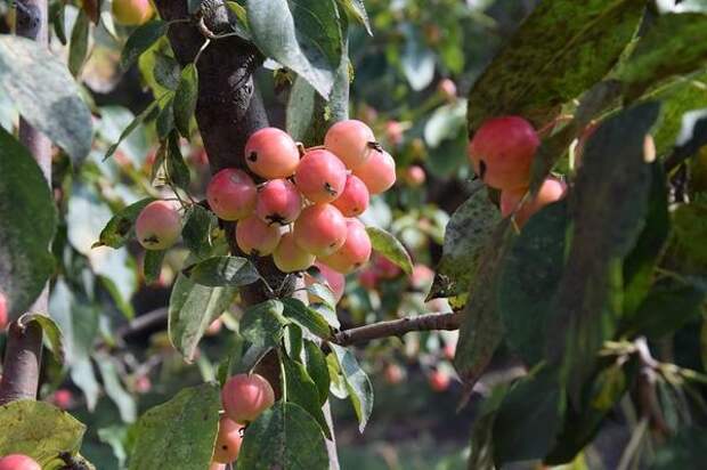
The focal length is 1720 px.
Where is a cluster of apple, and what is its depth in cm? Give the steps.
Position in the image: (291, 200)
Edge pixels: (136, 232), (393, 177)
Span in the image = sqrt((393 - 136)**2 + (232 - 177)**2) = 263 px
True span ~ 11.6 cm
Distance = focal length * true span / span in the image = 1720 * 11.6 / 263 = 75.9 cm
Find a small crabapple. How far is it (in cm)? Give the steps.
Position in the image: (504, 152)
Edge pixels: (496, 188), (512, 116)
Span in the image = sqrt((512 - 496)**2 + (188 - 116)**2) = 74 px
True span ~ 2.6 cm
Distance = focal length * true span / span in the image = 1720 * 2.6 / 74 = 60.4 cm
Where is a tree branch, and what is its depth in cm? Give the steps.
Position in the image: (399, 327)
Edge pixels: (333, 339), (461, 317)
Span in the image = sqrt((461 - 333)**2 + (339 - 317)**2) = 130 px
True span ~ 5.9 cm
Distance = focal length * true span / span in the image = 1720 * 5.9 / 130 = 78.1 cm
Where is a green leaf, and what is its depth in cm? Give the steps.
Position in the image: (600, 240)
Edge pixels: (570, 395), (630, 110)
Span in the image = sqrt((630 - 570)**2 + (395 - 110)**2) = 291 px
True span ~ 9.0 cm
Distance = focal length * true span / span in the image = 1720 * 9.0 / 291 = 53.2 cm
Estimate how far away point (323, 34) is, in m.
0.731
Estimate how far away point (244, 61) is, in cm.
79.4
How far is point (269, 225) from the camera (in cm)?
74.9
